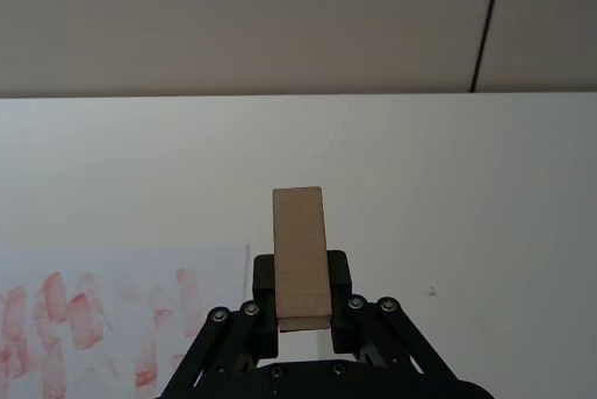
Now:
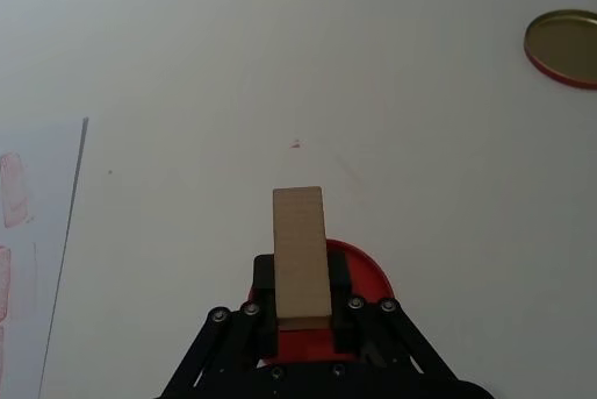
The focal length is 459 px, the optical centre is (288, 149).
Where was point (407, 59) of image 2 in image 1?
[525, 222]
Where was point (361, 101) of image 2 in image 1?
[487, 257]
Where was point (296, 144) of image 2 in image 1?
[432, 292]
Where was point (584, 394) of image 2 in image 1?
out of view
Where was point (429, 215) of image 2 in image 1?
[558, 377]
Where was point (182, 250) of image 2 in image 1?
hidden
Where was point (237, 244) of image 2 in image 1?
hidden
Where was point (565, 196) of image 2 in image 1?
out of view
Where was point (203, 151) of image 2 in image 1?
hidden
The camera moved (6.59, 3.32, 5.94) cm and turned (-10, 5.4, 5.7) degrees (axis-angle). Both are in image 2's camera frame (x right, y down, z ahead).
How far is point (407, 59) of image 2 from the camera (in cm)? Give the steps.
Same point in image 1: (525, 222)
Lens distortion: small
Without the rotation = (525, 222) rotated by (10, -5.4, -5.7) degrees = (473, 119)
Shift in x = 473 - 407 = 66 px
Pixels from centre = 473 - 288 = 185 px
Depth = (focal length × move right - pixels from centre × move ahead) / shift = (459 × 6.59 - 185 × 5.94) / 66 = (3024.81 - 1098.9) / 66 = 1925.91 / 66 = 29.2 cm
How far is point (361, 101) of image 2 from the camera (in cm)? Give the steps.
Same point in image 1: (487, 257)
Lens distortion: small
Without the rotation = (487, 257) rotated by (10, -5.4, -5.7) degrees = (439, 156)
Shift in x = 439 - 361 = 78 px
Pixels from centre = 439 - 288 = 151 px
Depth = (focal length × move right - pixels from centre × move ahead) / shift = (459 × 6.59 - 151 × 5.94) / 78 = (3024.81 - 896.94) / 78 = 2127.87 / 78 = 27.3 cm
